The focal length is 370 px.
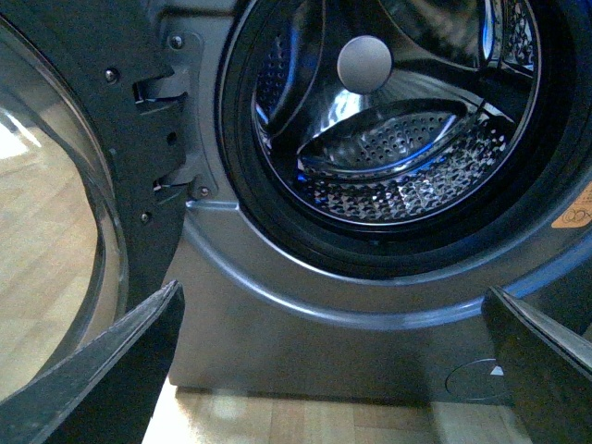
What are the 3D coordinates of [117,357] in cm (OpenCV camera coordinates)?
(-3.4, 2.5, 7.0)

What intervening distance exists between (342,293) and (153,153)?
0.979 feet

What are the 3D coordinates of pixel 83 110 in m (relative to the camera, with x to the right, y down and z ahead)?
(-0.145, -0.080, 0.249)

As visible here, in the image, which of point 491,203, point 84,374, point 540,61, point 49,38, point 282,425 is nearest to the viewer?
point 84,374

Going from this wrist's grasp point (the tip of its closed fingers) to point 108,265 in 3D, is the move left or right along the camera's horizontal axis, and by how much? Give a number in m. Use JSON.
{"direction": "left", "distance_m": 0.149}

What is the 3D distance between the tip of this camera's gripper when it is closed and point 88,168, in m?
0.171

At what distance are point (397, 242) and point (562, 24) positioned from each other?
0.293 m

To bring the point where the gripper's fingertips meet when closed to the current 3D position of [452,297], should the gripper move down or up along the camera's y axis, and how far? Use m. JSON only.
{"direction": "down", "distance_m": 0.075}

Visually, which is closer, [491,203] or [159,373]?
[159,373]

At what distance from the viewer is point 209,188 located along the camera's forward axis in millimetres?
415

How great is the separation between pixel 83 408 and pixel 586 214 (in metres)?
0.496

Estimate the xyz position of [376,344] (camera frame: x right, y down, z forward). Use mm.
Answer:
(121, 174, 547)

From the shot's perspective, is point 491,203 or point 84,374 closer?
point 84,374

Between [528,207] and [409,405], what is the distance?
0.408m

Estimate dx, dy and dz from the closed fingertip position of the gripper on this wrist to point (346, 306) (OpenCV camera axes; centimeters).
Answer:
(5.9, 9.0, 40.5)

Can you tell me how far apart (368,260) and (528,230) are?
0.190m

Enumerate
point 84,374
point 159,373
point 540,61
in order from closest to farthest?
point 84,374
point 159,373
point 540,61

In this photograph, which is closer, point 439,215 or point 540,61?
point 540,61

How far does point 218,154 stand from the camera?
39.1 centimetres

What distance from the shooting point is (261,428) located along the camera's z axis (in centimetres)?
60.9

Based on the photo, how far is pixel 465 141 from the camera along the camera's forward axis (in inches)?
22.94

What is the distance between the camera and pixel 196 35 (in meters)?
0.325

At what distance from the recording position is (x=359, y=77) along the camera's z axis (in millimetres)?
781

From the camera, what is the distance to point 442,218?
0.516 m

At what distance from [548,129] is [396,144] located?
332mm

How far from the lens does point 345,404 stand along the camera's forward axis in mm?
644

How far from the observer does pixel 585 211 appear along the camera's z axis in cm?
40.1
